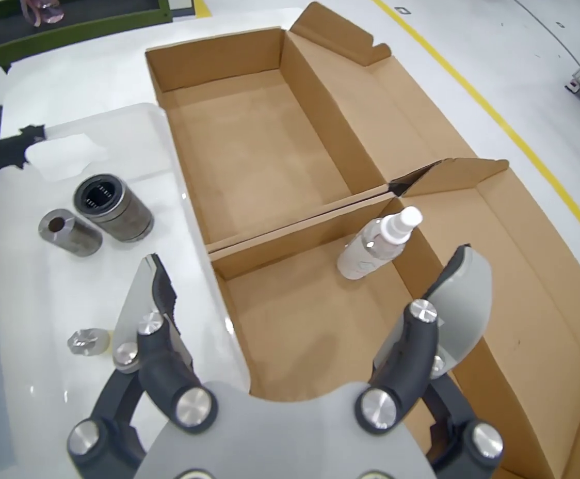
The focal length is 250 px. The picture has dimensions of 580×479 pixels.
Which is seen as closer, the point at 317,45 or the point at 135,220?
the point at 135,220

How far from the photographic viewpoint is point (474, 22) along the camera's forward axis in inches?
79.47

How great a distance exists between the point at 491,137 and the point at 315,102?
1600mm

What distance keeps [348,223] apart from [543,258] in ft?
1.013

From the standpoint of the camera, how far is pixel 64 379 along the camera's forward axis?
242mm

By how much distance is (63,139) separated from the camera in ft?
0.804

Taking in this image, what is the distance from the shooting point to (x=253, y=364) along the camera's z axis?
0.257m

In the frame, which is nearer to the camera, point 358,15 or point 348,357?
point 348,357

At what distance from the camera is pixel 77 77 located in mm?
396

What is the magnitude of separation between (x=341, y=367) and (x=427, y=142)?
1.301ft

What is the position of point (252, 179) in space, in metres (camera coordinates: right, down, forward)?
(-0.053, -0.083, 0.341)

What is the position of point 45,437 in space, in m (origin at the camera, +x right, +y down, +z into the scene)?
(-0.241, 0.195, 0.221)

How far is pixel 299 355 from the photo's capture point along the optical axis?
10.45 inches

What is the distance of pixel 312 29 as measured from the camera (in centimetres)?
38.5

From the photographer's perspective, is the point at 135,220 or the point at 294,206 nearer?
the point at 135,220

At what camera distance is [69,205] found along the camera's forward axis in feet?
1.035

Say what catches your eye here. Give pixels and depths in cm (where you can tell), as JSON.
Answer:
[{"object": "large bearing sleeve", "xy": [113, 208], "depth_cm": 24.0}, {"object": "smaller metal cylinder", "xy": [69, 233], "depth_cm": 25.0}, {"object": "clear tray", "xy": [129, 113]}]

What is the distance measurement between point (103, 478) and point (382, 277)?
296mm
